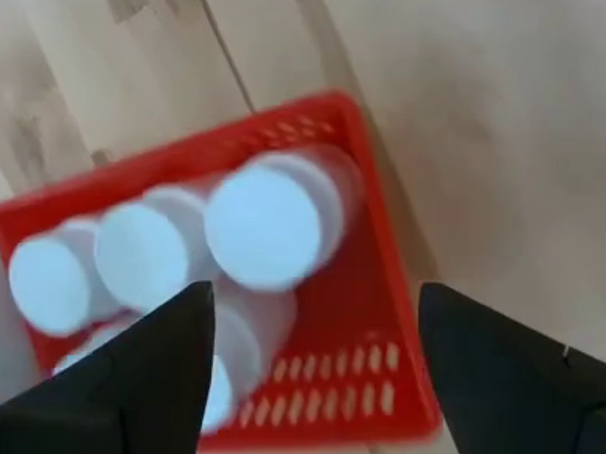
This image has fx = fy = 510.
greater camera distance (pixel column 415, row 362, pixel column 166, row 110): Pixel column 166, row 110
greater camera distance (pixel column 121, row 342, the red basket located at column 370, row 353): The red basket located at column 370, row 353
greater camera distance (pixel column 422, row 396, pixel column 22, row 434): Pixel column 422, row 396
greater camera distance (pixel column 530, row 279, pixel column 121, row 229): Pixel column 530, row 279
